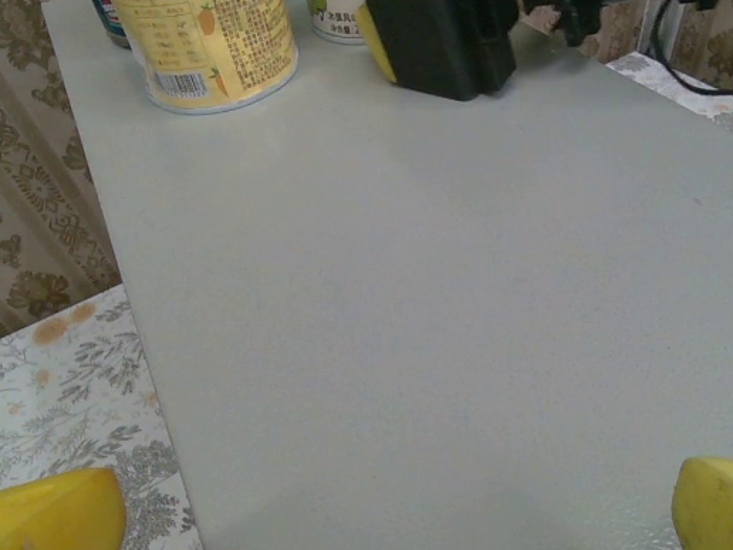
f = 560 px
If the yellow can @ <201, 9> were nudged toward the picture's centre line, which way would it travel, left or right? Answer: Right
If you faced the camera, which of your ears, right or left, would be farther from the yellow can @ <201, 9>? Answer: Left
